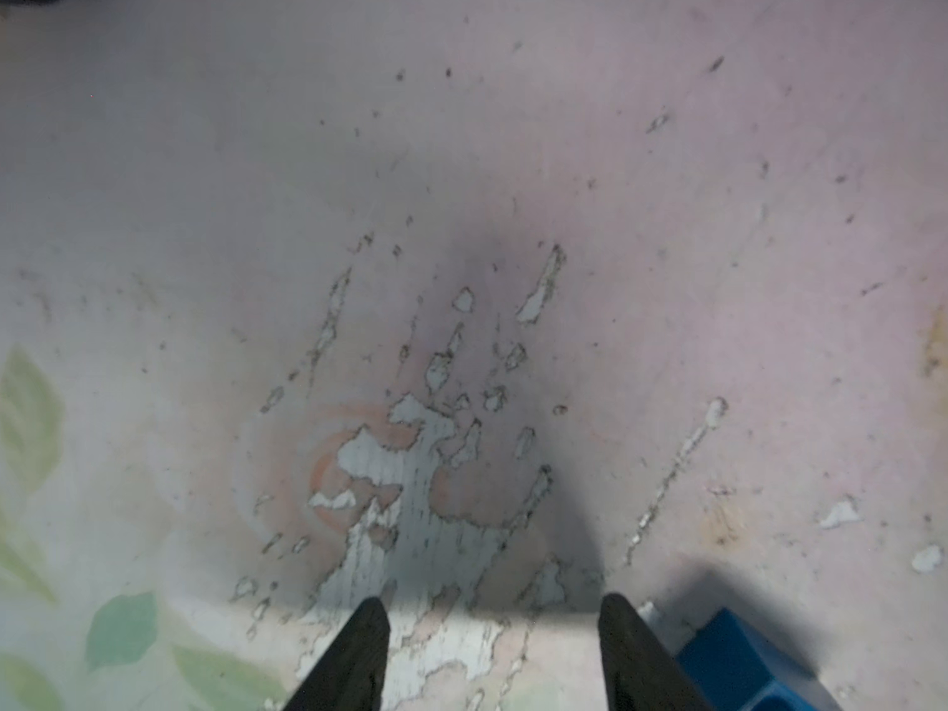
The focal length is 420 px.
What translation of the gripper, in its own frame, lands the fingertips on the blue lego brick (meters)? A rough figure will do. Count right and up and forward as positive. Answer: 0.05, -0.01, -0.01
